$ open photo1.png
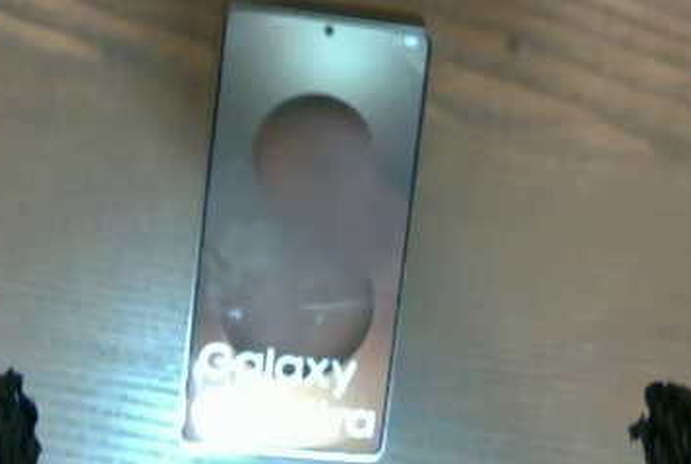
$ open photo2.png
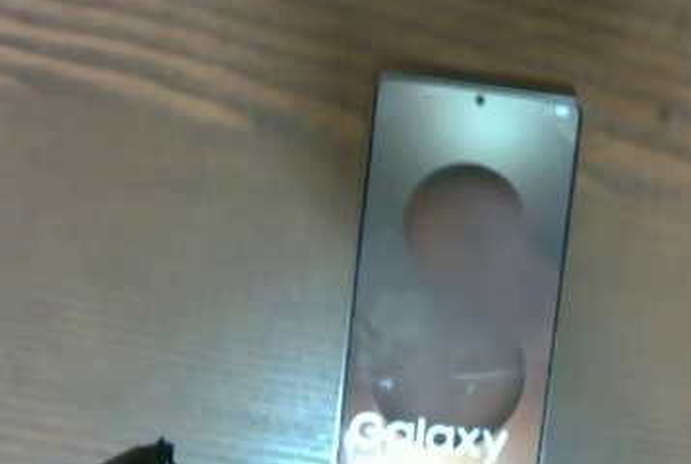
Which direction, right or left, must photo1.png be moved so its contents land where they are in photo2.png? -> Right
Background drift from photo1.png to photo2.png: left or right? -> Right
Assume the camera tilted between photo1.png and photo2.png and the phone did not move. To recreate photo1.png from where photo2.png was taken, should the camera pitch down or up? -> Down
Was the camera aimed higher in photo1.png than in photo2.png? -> No
